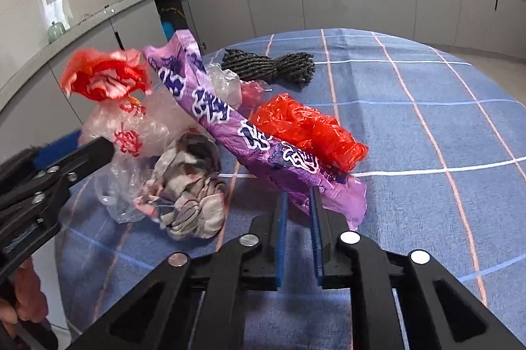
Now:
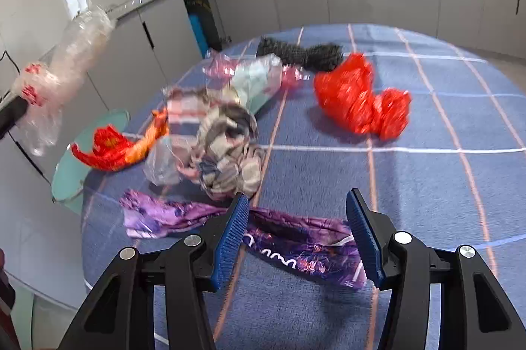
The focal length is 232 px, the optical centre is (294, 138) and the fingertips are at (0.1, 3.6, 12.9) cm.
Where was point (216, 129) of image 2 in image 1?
[174, 166]
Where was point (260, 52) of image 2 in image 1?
[224, 65]
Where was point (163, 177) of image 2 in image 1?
[125, 214]
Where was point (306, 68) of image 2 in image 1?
[273, 82]
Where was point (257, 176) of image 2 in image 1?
[220, 214]
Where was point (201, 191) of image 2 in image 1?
[161, 230]
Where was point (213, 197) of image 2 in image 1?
[174, 237]
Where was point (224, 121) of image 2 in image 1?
[181, 157]
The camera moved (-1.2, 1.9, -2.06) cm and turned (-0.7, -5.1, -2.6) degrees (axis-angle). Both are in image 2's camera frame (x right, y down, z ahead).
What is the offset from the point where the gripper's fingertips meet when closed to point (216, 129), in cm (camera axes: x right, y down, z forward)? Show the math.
In image 1: (174, 166)
Lens distortion: too large to triangulate
Estimated depth ≈ 17.3 cm
Right of the camera ≈ -6.1 cm
Down from the camera ≈ -0.7 cm
From the fingertips = (right, down, depth) - fingertips = (-6.1, -0.7, 17.3) - (0.1, 3.6, 12.9) = (-6.2, -4.3, 4.4) cm
Between the fingers? no
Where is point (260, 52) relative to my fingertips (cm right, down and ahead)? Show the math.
In image 1: (224, 65)
Lens distortion: too large to triangulate
Estimated depth ≈ 29.5 cm
Right of the camera ≈ -4.7 cm
Down from the camera ≈ -11.5 cm
From the fingertips = (right, down, depth) - fingertips = (-4.7, -11.5, 29.5) - (0.1, 3.6, 12.9) = (-4.8, -15.1, 16.6) cm
Between the fingers? no
